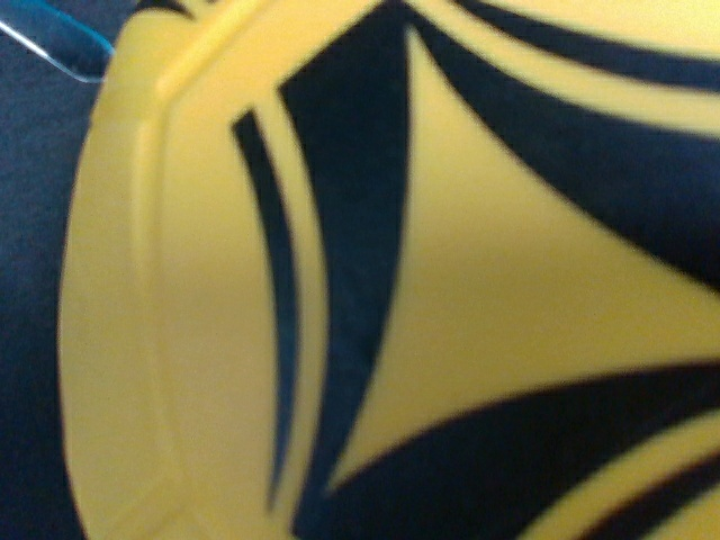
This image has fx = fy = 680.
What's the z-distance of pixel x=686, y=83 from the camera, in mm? 43 mm
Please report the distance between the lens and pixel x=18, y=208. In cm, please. 18.5 cm
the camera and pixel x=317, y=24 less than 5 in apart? yep
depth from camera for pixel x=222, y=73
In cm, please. 5.8 cm
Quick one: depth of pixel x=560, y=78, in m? 0.045 m
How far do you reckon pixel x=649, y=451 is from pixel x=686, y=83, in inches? 0.9 in
